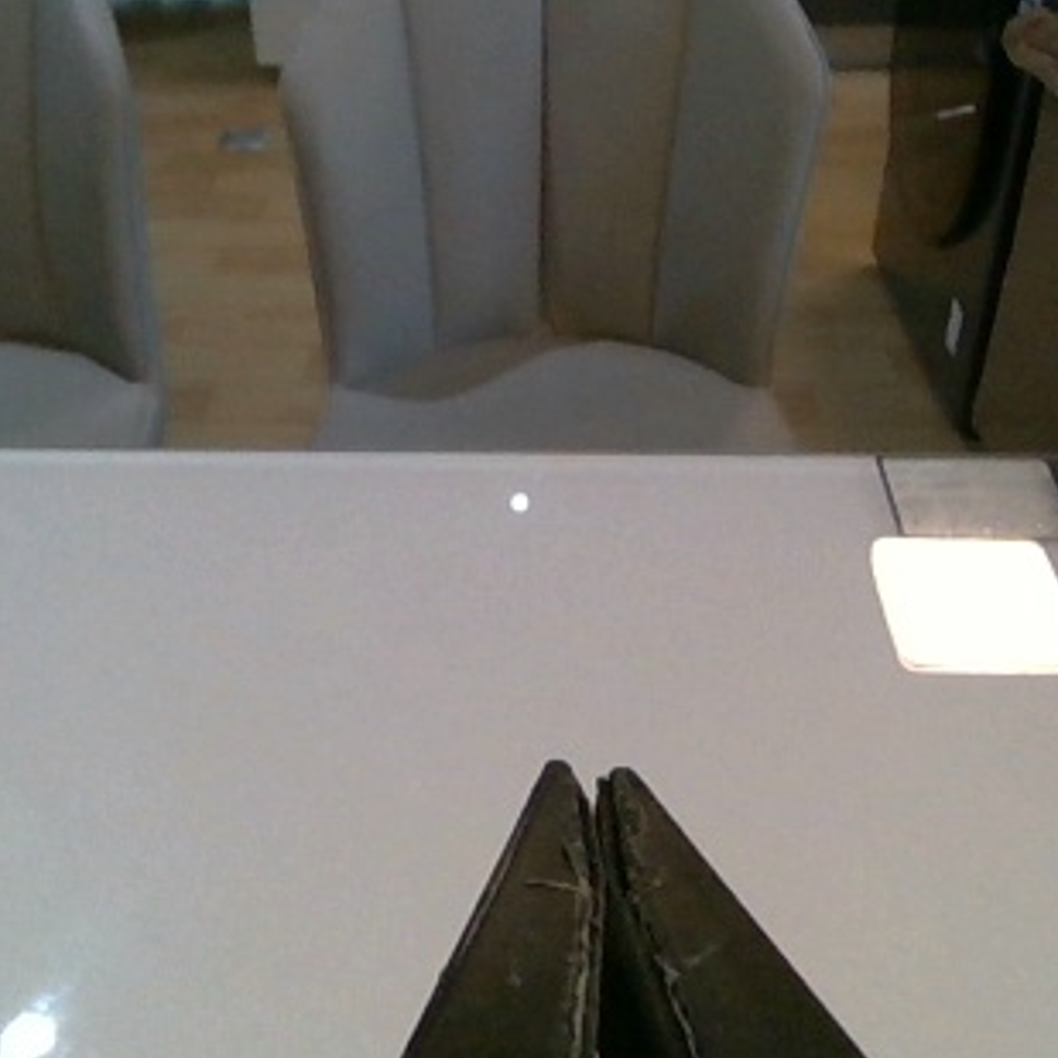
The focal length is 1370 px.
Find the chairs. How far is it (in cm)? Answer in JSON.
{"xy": [563, 148], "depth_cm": 122.1}
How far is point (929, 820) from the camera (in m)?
0.556
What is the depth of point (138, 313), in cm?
133.8
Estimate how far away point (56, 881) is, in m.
0.528
